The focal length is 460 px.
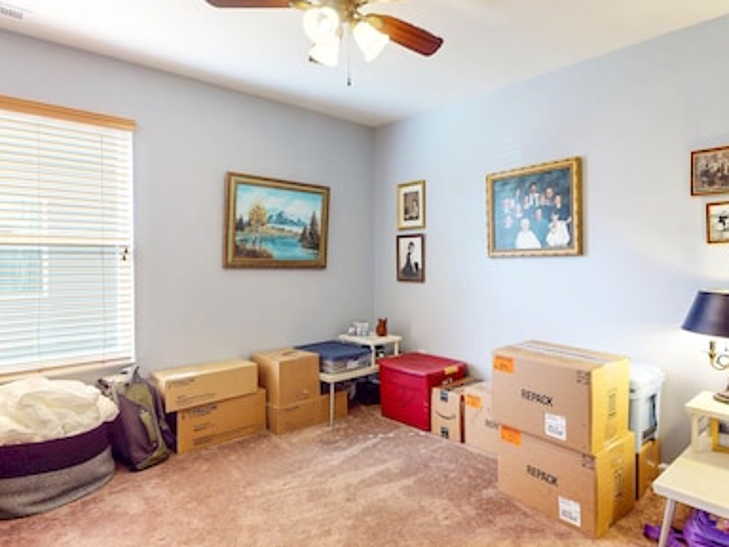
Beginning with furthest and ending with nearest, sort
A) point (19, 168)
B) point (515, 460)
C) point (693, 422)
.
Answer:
point (19, 168) → point (515, 460) → point (693, 422)

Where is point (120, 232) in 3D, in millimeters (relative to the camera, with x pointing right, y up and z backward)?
(-1578, 282, -3338)

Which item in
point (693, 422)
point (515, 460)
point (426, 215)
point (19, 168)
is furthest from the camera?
point (426, 215)

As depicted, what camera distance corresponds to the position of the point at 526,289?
3.15m

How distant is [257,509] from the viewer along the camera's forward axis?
245 cm

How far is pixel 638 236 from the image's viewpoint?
250 cm

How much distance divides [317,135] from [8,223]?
2.19 meters

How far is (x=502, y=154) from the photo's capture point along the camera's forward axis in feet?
10.7

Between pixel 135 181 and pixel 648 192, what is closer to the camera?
pixel 648 192

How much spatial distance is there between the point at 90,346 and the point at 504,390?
2639 millimetres

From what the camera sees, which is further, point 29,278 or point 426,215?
point 426,215

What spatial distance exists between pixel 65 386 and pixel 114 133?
5.27 ft

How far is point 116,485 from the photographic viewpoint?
2798 millimetres

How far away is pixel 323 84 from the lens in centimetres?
339

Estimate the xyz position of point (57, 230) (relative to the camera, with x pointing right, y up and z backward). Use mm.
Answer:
(-1823, 270, -3115)

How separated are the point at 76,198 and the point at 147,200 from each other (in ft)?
1.25

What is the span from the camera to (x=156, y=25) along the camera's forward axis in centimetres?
268

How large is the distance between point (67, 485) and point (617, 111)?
3708mm

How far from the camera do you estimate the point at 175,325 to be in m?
3.50

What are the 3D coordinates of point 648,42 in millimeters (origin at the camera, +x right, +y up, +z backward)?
(1664, 1349, -2401)

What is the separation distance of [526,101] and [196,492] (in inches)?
125

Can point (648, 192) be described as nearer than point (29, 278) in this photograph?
Yes

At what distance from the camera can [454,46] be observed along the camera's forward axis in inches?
104
